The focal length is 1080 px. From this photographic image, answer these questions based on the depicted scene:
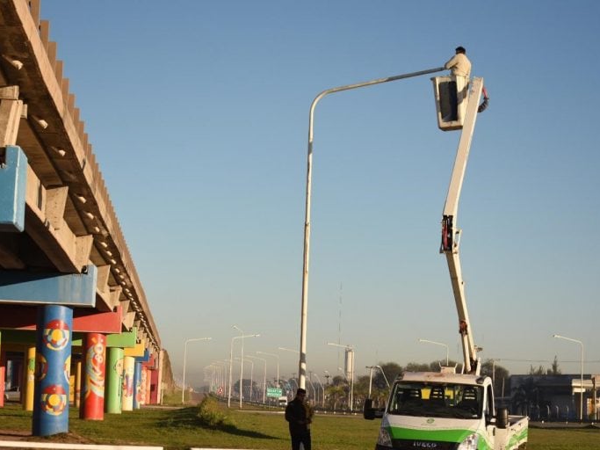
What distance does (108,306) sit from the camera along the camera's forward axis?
3725 centimetres

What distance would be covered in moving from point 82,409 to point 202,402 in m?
8.55

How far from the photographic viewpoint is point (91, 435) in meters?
32.3

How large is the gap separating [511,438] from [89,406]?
2253 centimetres

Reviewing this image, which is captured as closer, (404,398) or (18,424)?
(404,398)

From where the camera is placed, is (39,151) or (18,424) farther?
(18,424)

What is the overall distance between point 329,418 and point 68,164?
49769 millimetres

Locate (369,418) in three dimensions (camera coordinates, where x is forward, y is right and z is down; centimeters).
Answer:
(2259, 145, 406)

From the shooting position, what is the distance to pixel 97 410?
4318 cm

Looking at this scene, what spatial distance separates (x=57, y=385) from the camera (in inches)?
1164

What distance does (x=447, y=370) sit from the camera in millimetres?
23142

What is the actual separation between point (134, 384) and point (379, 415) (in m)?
55.8

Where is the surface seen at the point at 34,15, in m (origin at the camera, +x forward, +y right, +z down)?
(14.91, -3.67, -2.90)

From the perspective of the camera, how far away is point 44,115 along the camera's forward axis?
17.9 meters

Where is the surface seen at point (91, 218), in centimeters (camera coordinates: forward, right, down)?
(2663, -515, -16)

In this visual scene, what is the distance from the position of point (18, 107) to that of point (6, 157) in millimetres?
822

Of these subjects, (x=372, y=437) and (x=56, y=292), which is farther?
(x=372, y=437)

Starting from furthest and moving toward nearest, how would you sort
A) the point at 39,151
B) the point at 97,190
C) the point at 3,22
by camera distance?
the point at 97,190, the point at 39,151, the point at 3,22

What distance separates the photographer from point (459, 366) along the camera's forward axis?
2607 cm

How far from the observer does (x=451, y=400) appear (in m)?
21.4

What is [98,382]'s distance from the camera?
4268 cm

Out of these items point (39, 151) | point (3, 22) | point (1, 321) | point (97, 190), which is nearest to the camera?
point (3, 22)

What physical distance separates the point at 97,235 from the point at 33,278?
203cm
